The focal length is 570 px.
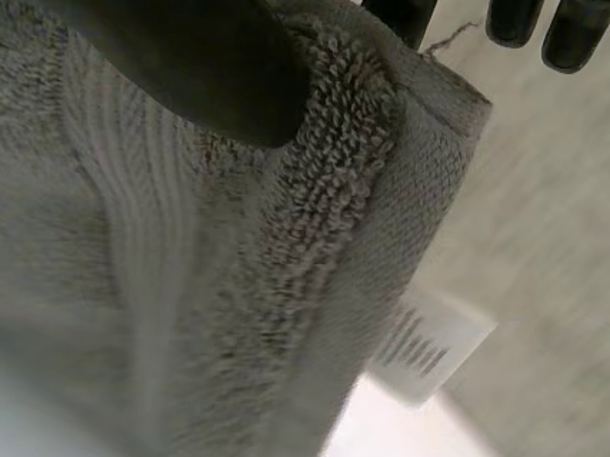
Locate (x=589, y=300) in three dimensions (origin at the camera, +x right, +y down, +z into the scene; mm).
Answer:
(323, 82, 623)

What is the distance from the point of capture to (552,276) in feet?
2.11

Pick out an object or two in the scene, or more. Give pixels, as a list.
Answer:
- white label (426,346)
- towel (182,269)

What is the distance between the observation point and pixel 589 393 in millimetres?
626

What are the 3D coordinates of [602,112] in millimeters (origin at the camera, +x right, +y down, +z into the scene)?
(338, -132, 608)

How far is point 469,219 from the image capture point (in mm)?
694

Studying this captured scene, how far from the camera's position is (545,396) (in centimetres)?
65.2

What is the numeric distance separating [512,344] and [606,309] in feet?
0.38

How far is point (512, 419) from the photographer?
2.208ft

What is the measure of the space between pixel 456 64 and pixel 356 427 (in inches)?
17.70

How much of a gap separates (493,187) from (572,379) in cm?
23.9

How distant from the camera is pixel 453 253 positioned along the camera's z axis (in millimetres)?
705

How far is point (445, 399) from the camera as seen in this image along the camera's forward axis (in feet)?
2.30

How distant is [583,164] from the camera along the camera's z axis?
62.1 cm

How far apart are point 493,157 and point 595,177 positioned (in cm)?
11.9
